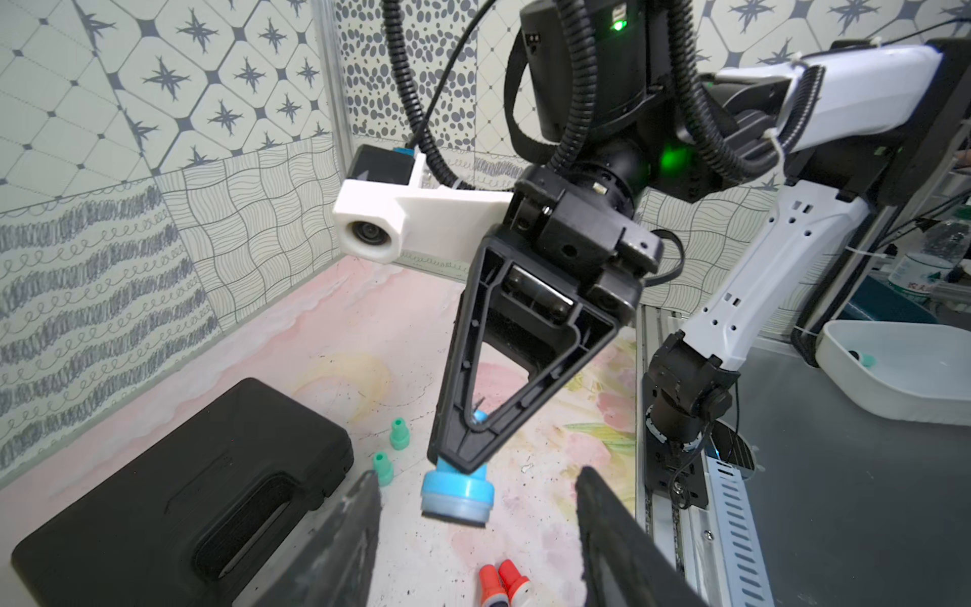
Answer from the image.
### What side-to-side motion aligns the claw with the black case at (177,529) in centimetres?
Just about 28.0 centimeters left.

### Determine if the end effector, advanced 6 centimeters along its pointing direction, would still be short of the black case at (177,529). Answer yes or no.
yes

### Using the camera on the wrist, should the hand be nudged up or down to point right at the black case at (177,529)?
It has to go down to point at the black case at (177,529).

